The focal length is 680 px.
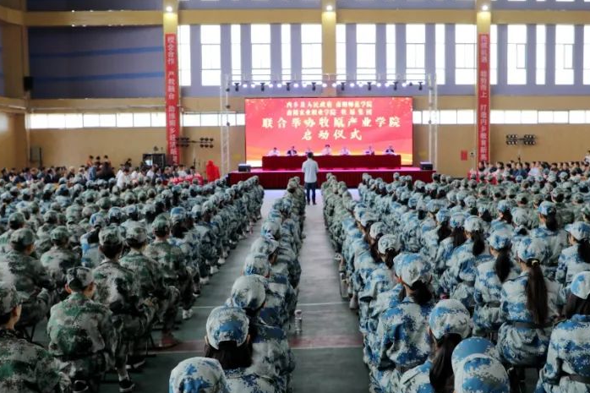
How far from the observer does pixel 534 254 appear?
15.5 feet

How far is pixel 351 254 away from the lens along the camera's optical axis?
7.88 meters

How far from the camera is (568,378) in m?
3.86

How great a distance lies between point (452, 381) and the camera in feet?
9.85

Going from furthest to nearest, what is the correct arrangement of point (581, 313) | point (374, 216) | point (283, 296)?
point (374, 216) > point (283, 296) > point (581, 313)

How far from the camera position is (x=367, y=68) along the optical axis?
95.6 feet

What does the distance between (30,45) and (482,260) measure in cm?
2815

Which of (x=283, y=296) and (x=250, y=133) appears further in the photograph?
(x=250, y=133)

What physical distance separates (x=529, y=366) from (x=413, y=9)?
2579 cm

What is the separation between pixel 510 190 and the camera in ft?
42.2

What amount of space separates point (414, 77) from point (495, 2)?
4754 millimetres

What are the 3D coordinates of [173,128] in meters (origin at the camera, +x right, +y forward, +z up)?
(-5.09, 29.27, 2.88)

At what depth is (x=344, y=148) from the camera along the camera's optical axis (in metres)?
27.8

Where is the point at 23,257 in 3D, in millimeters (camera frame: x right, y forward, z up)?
(-2551, 6589, -576)

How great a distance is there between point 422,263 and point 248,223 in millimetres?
11950

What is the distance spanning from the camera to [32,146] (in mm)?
29977

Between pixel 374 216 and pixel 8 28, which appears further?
pixel 8 28

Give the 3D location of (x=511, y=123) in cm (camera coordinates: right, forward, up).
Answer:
(952, 2950, 319)

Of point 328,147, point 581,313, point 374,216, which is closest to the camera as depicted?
point 581,313

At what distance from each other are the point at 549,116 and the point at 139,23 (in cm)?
1805

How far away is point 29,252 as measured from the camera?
678cm

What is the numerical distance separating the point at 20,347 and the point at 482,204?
7.04 meters

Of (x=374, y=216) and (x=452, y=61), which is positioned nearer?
(x=374, y=216)
